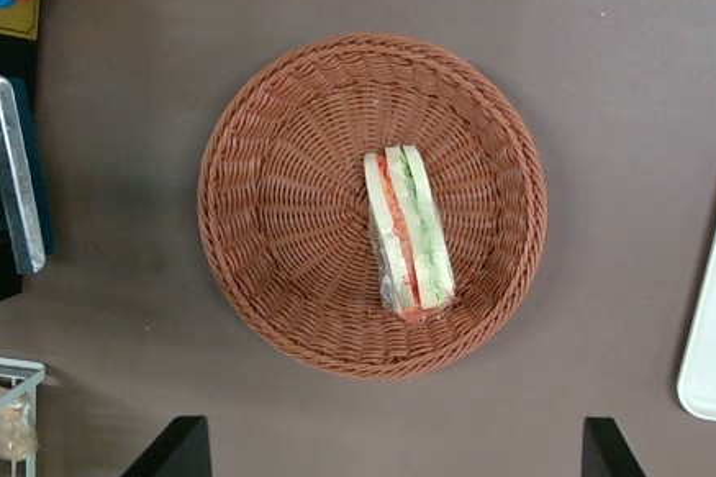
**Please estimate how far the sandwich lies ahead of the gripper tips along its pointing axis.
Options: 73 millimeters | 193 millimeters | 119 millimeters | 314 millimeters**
314 millimeters

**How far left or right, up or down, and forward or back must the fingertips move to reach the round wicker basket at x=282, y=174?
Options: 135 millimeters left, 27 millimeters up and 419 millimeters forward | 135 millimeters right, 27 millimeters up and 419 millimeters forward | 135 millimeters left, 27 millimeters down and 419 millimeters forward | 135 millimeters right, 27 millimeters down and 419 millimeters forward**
135 millimeters left, 27 millimeters up and 419 millimeters forward

